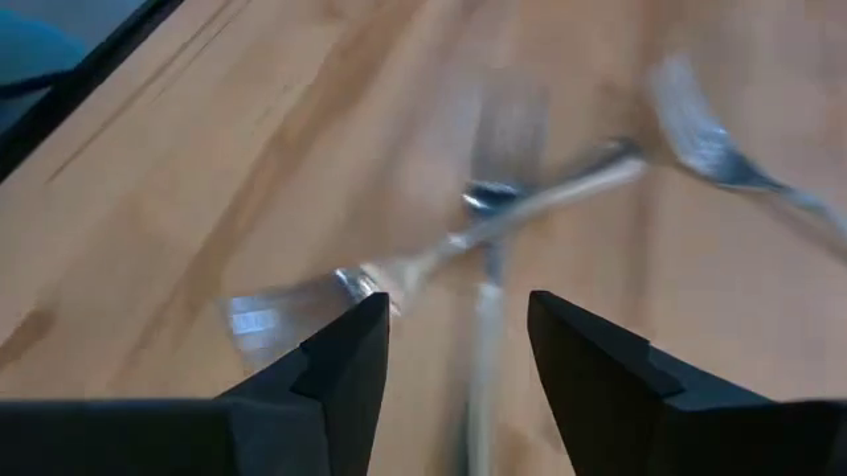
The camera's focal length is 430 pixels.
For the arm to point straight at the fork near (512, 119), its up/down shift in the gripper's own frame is 37 mm up.
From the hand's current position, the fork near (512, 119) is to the right.
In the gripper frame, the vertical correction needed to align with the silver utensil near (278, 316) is 28 mm down.
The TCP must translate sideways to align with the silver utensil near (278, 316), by 65 mm left.
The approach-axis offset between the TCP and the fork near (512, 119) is 121 mm.
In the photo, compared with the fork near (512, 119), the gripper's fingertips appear lower.
